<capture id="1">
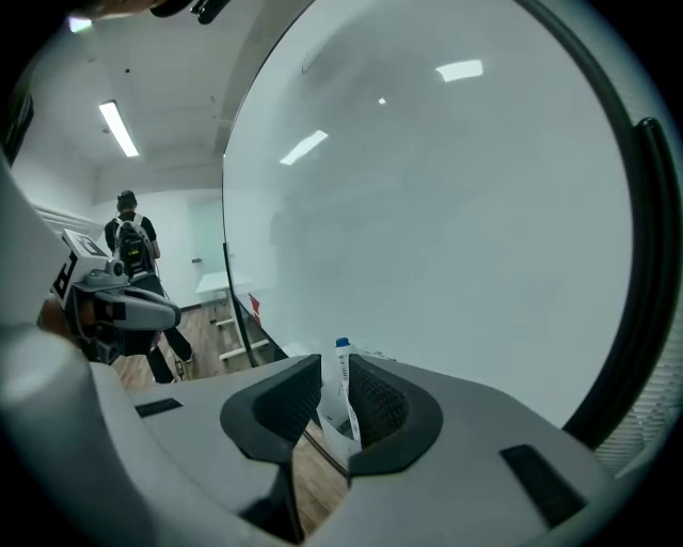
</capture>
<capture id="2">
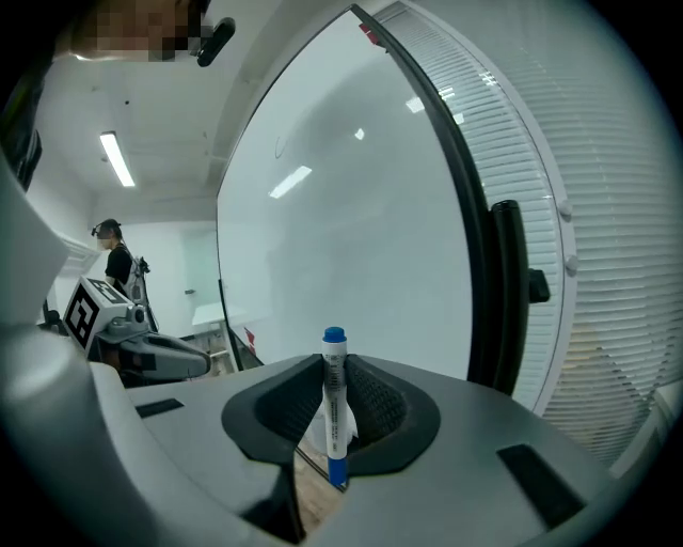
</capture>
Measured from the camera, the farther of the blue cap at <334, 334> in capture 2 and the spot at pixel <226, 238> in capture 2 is the spot at pixel <226, 238> in capture 2.
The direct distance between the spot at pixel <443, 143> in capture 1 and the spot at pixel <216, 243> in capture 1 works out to 319.2 centimetres.
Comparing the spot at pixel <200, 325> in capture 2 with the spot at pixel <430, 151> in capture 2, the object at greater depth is the spot at pixel <200, 325> in capture 2.
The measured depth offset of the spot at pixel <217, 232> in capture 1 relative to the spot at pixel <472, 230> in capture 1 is 224.5 centimetres.
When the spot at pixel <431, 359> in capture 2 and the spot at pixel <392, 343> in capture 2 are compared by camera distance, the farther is the spot at pixel <392, 343> in capture 2.
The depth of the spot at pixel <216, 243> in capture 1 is 233.7 centimetres.
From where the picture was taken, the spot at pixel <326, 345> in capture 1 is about 20.6 centimetres away.
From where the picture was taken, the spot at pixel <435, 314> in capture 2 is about 12.1 centimetres away.
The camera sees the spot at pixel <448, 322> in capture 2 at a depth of 11.4 centimetres.
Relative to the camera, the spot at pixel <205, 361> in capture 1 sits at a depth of 125.5 centimetres.
